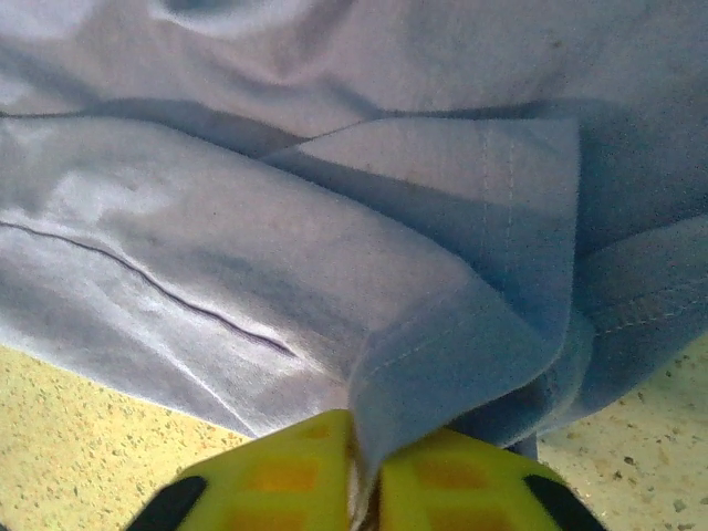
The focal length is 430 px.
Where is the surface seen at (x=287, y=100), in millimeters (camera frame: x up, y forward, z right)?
(55, 140, -22)

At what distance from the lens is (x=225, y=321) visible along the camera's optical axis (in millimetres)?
142

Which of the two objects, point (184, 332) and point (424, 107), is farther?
point (184, 332)

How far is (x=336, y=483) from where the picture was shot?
63 millimetres

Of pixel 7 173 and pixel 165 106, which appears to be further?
pixel 7 173

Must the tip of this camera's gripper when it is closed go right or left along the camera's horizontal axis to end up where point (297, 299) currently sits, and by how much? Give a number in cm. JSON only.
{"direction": "left", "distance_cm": 1.8}

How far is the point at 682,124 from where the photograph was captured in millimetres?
101

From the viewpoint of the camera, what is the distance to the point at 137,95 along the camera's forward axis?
0.554 ft

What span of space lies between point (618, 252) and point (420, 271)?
0.049 meters

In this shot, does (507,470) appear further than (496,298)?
No

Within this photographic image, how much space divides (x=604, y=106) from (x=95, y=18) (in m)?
0.182

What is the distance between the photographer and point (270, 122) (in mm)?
144

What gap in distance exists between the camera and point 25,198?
0.185 m

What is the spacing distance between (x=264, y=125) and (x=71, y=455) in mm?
220

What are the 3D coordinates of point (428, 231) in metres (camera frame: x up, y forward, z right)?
(0.010, 0.118, 0.020)

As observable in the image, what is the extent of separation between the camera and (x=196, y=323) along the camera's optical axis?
0.150 metres

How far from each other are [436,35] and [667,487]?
132mm

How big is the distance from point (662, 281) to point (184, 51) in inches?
6.49

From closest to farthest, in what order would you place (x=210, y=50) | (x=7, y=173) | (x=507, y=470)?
(x=507, y=470)
(x=210, y=50)
(x=7, y=173)

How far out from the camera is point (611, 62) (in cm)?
10.5

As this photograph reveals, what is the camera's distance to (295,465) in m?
0.070

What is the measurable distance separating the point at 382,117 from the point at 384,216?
0.032m

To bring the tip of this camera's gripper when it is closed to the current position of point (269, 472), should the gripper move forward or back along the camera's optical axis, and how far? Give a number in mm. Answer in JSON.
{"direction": "back", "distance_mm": 24}

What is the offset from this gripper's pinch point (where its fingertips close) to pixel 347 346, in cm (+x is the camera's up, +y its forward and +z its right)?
(1.4, 2.4, -0.3)

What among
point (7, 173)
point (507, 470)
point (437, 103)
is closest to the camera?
point (507, 470)

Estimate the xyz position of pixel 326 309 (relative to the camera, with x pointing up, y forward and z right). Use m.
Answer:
(-0.011, 0.120, -0.008)

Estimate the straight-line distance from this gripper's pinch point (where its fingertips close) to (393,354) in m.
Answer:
0.018
